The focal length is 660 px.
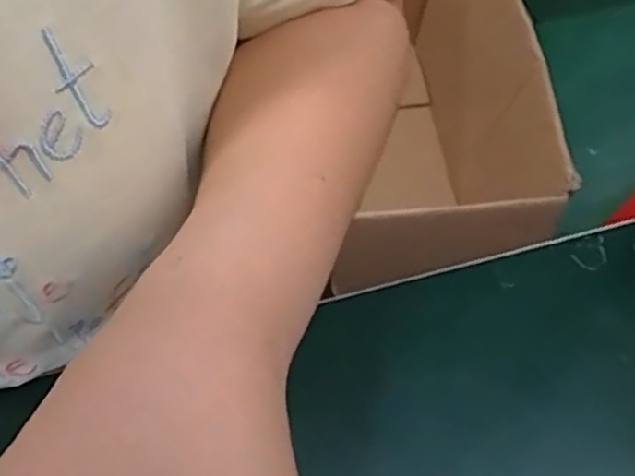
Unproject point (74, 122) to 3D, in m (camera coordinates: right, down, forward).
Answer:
(-0.069, -0.033, 0.182)

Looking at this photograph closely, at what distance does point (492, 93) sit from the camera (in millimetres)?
920

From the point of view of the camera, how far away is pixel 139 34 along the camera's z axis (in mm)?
193

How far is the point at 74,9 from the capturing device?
172mm

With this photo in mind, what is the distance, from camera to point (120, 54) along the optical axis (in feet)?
0.617

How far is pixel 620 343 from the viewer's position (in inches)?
12.62

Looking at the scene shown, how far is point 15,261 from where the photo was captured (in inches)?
7.54

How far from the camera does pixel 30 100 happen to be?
17.0cm

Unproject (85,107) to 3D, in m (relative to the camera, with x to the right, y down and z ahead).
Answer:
(-0.066, -0.037, 0.183)

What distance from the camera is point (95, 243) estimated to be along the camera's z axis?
0.209 metres

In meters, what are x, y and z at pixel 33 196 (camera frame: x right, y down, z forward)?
(-0.082, -0.012, 0.183)

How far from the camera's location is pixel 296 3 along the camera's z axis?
261 millimetres
